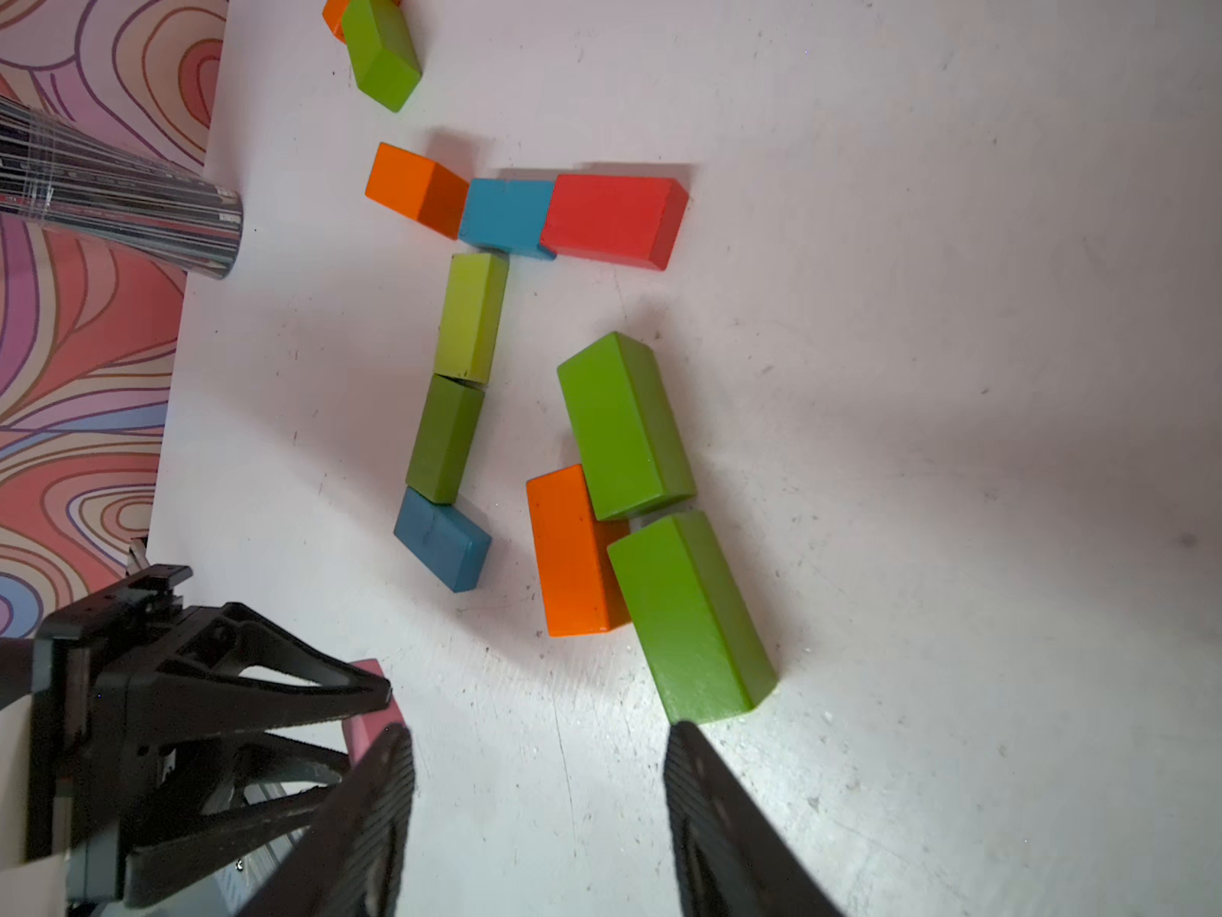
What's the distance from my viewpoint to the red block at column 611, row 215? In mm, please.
Estimated at 211 millimetres.
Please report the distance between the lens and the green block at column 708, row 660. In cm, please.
Looks like 16.3 centimetres.
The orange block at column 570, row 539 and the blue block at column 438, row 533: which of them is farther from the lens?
The blue block.
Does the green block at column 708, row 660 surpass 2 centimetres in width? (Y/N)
Y
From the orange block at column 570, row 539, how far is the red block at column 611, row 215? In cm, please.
Estimated: 12.5 centimetres.
